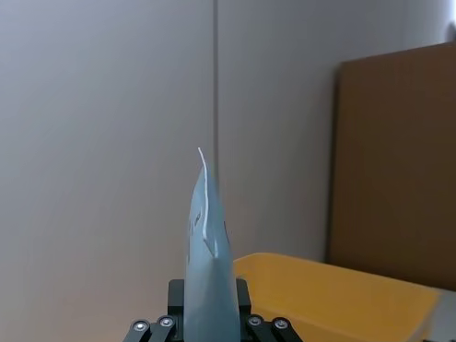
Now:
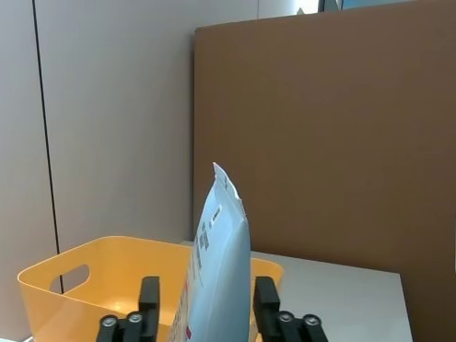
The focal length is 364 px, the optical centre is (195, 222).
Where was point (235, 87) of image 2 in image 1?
[380, 116]
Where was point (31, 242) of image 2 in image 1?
hidden
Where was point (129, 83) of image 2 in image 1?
[281, 119]
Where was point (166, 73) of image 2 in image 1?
[312, 107]
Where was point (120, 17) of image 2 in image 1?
[277, 64]
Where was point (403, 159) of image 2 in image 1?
out of view
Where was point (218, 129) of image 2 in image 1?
[361, 157]
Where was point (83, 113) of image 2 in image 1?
[244, 147]
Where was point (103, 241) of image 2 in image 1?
[255, 257]
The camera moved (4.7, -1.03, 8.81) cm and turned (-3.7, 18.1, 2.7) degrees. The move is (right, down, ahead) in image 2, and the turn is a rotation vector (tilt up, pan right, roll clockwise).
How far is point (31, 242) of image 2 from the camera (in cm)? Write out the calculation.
In image 1: hidden, so can't triangulate
Depth by eye ≈ 50.5 cm
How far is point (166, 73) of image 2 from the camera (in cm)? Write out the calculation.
In image 1: (312, 107)
Lens distortion: small
Without the rotation = (312, 107) rotated by (3.7, -18.1, -2.7) degrees = (189, 84)
Parallax in x = 189 - 166 = 23 px
Pixels from centre = 189 - 195 = -6 px
Depth = (focal length · move right - pixels from centre · move ahead) / parallax = (364 · 4.7 - (-6) · 8.81) / 23 = (1710.8 - (-52.86)) / 23 = 1763.66 / 23 = 76.7 cm
